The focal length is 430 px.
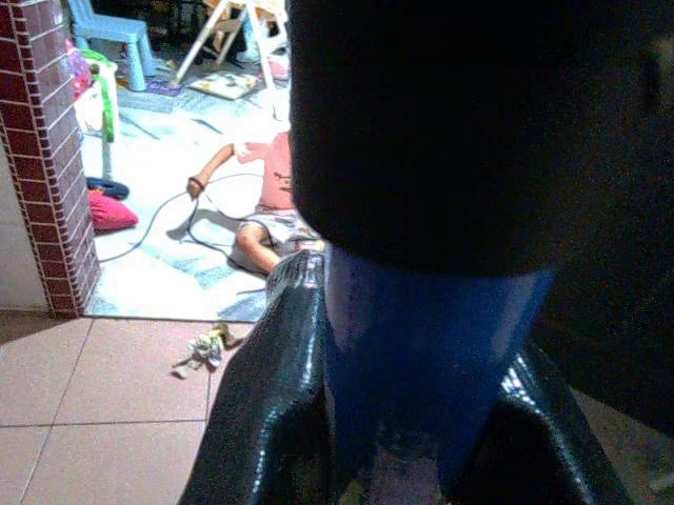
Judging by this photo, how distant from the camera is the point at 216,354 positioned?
1029 millimetres

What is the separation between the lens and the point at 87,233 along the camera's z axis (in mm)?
1046

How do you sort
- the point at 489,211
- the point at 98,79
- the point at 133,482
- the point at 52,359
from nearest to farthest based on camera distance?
the point at 489,211 < the point at 133,482 < the point at 52,359 < the point at 98,79

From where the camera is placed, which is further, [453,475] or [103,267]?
[103,267]

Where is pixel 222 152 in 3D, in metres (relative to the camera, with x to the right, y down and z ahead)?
(-0.356, -0.296, 1.352)

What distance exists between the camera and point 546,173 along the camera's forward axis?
45mm

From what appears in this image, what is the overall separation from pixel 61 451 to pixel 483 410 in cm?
99.1

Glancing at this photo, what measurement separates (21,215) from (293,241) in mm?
750

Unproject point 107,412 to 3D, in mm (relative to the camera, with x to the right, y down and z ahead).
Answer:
(-465, 341, 875)

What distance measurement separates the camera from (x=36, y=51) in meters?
0.717

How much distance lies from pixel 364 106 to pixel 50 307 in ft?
3.964

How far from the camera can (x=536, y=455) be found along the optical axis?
56mm

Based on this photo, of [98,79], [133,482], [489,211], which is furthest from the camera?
[98,79]

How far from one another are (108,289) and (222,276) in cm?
29.8

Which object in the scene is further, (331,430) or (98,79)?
(98,79)

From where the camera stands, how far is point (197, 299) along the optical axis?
3.861 ft

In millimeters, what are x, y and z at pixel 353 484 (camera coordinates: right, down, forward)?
(3, 35, 63)

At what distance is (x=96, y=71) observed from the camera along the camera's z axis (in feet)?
4.001

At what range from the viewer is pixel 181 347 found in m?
1.031

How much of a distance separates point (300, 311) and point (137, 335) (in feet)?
3.591

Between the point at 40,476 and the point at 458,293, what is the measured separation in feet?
3.249

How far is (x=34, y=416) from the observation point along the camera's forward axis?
84.6 cm

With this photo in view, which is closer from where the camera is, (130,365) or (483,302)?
(483,302)
